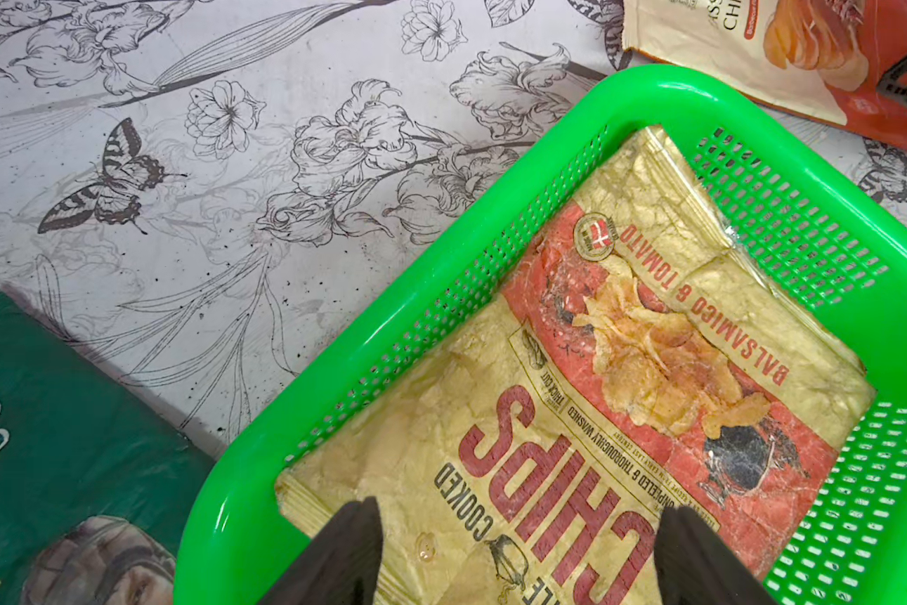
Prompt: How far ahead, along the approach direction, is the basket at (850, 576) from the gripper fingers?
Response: roughly 78 millimeters

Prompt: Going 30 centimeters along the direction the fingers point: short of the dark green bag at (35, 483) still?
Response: no

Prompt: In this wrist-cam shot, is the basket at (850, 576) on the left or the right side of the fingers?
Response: right

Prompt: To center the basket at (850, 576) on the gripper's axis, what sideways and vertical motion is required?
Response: 160 millimeters right, then 144 millimeters down

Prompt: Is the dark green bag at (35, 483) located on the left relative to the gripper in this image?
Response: yes

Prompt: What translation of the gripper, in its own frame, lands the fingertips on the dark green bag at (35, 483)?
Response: 260 millimeters left, then 124 millimeters down, then 113 millimeters forward

